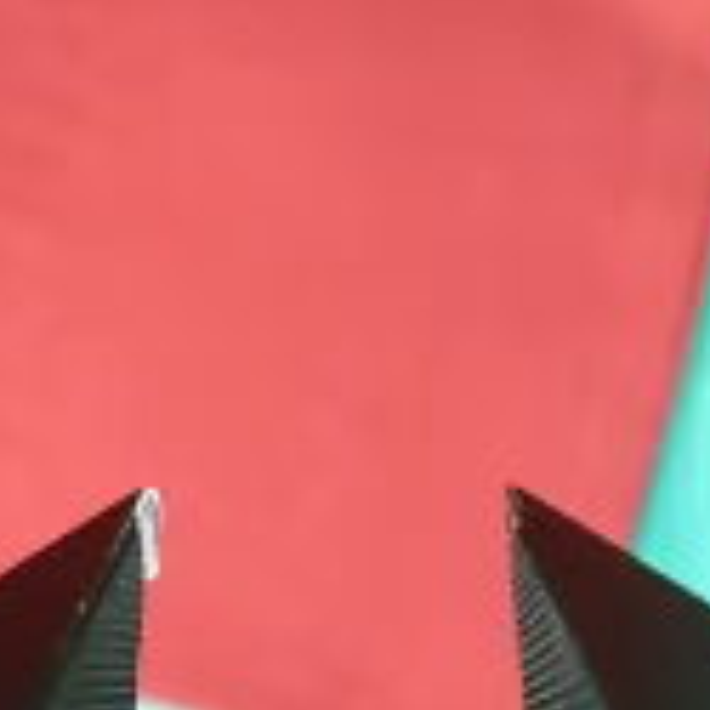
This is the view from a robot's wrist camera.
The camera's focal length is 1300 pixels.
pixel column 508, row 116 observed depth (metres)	0.324
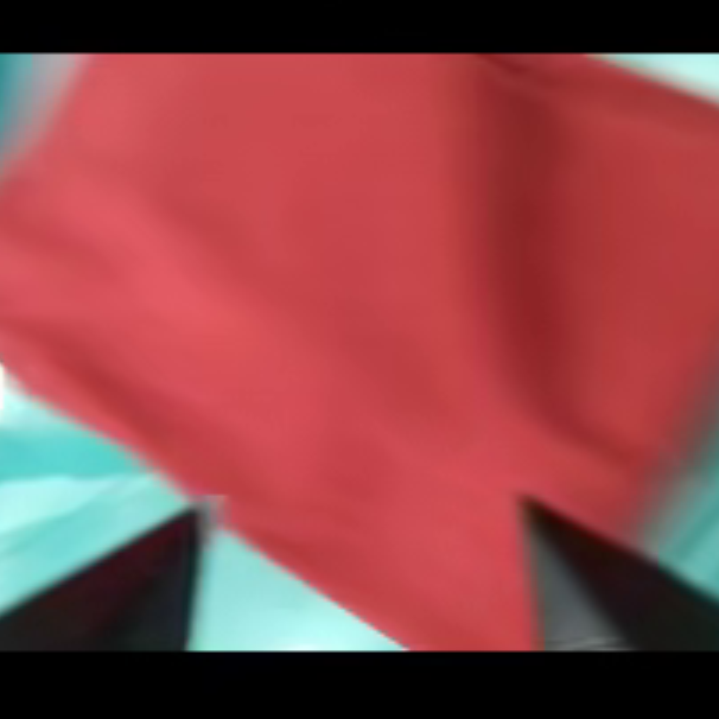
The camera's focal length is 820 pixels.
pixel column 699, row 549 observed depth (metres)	0.218
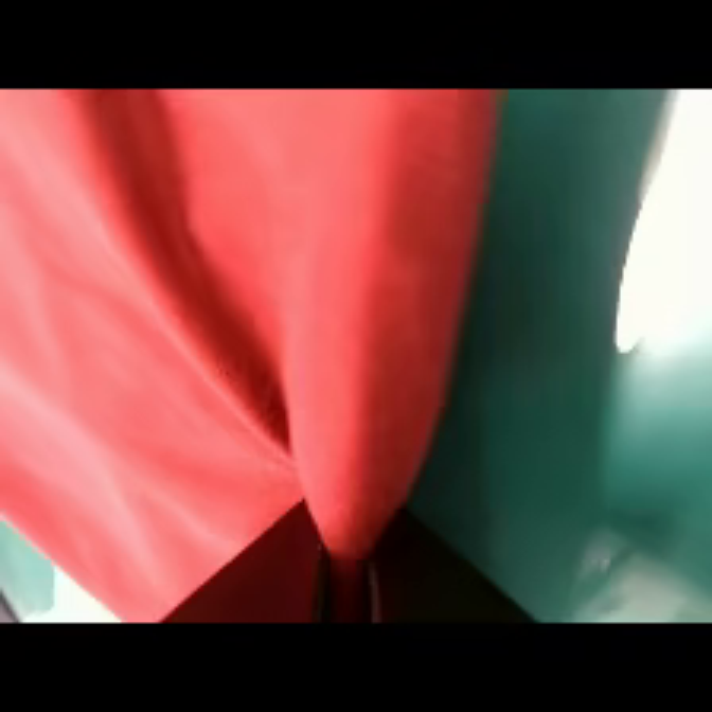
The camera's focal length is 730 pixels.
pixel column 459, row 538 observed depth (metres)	0.131
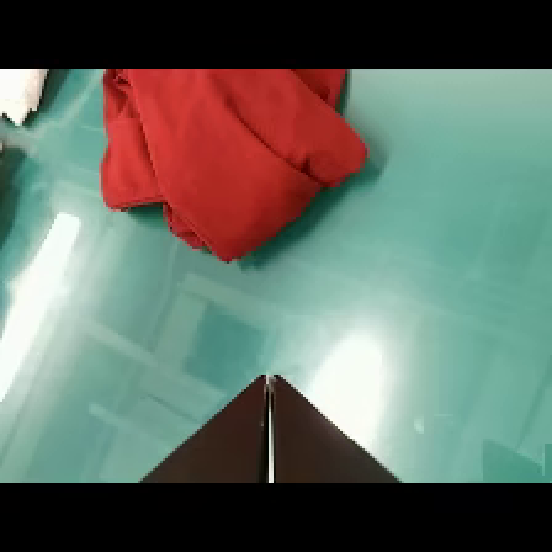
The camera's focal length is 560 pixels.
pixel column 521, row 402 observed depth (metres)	0.351
